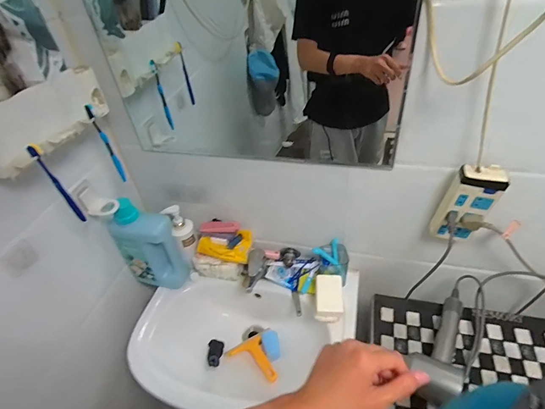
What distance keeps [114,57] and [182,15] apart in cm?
38.0

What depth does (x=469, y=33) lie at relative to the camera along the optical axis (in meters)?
0.52

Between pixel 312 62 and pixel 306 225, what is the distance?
0.60m

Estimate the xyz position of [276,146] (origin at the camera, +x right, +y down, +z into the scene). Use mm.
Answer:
(31, -407, 2380)

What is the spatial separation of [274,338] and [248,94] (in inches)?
51.78

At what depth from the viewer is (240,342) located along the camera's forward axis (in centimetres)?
101.8

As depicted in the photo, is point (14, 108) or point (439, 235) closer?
point (14, 108)

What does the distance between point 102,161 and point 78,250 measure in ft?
0.79

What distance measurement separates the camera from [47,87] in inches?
24.70

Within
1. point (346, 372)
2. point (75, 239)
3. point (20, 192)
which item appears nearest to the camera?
point (346, 372)

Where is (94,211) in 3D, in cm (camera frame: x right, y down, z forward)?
(-43.4, 1.7, 82.7)

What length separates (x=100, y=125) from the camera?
0.77 metres

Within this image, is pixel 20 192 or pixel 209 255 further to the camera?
pixel 209 255

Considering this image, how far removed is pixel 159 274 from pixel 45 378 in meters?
0.35

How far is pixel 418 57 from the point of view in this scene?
1.856 ft

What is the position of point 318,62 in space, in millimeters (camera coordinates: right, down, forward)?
(159, -491, 1182)

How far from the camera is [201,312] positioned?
0.98 m

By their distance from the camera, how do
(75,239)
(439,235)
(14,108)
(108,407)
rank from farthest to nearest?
(108,407) → (75,239) → (439,235) → (14,108)

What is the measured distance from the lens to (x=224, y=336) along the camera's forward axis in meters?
1.00

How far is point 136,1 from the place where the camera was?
0.81 meters

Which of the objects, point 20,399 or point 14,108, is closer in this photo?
point 14,108

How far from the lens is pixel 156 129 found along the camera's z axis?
106.0cm

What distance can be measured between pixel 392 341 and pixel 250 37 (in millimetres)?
1498
